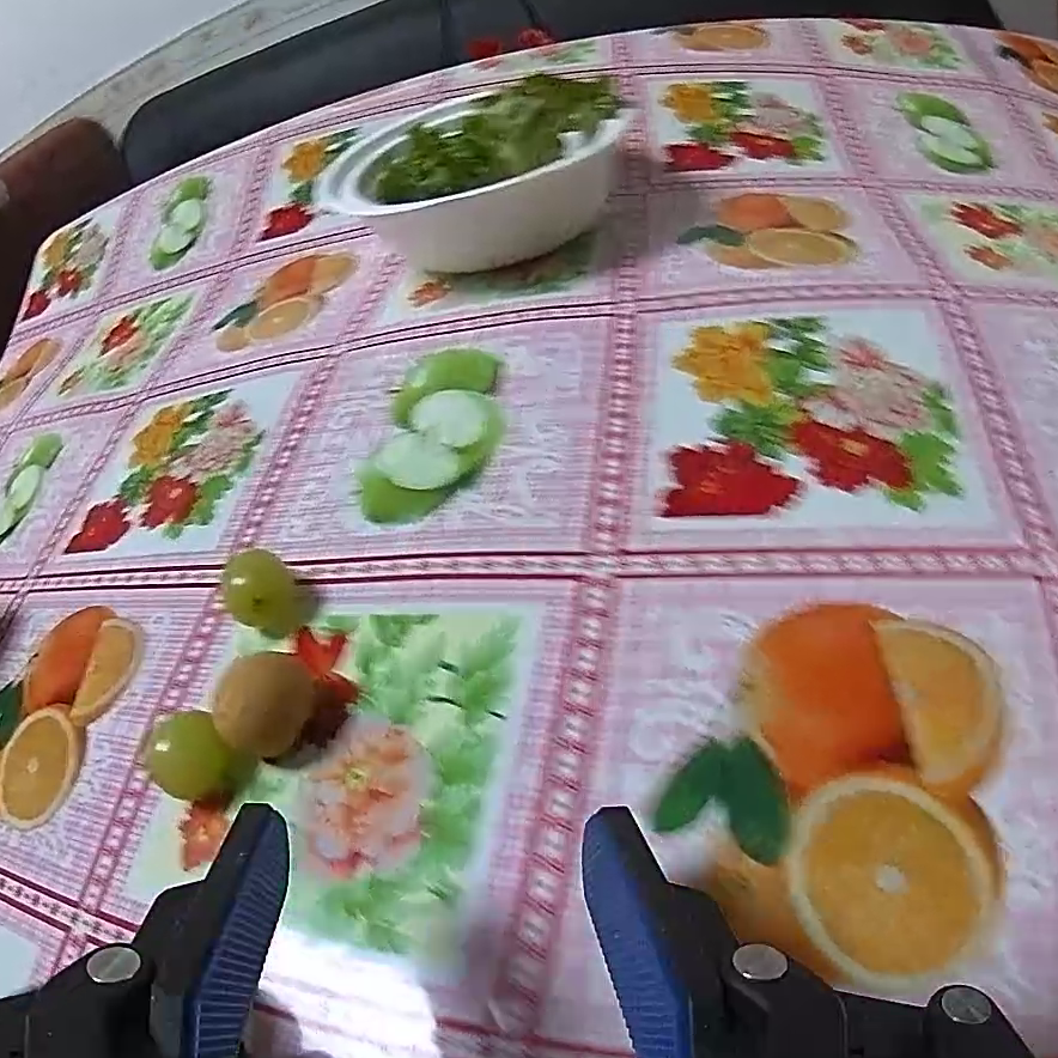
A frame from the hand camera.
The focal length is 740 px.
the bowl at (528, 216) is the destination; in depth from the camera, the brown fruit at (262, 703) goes farther
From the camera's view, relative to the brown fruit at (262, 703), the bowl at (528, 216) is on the right.
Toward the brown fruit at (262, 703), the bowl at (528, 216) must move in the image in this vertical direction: down.
